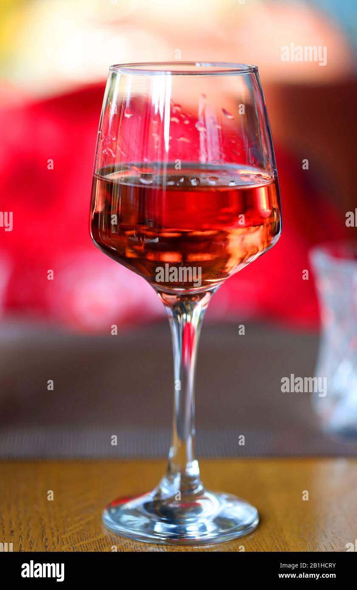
<question>Width of the wine glass @ (183, 246) please.</question>
<answer>72 mm</answer>
<question>distance camera the wine glass @ (183, 246)</question>
<answer>477 mm</answer>
<question>I'm curious how long the wine glass @ (183, 246) is.</question>
<answer>195 mm</answer>
<question>What's the span of the glass rim @ (182, 69) along its longest direction?</question>
<answer>60 mm</answer>
<question>How long would the glass foot @ (181, 518) be if I held it up to a ruler?</question>
<answer>66 mm</answer>
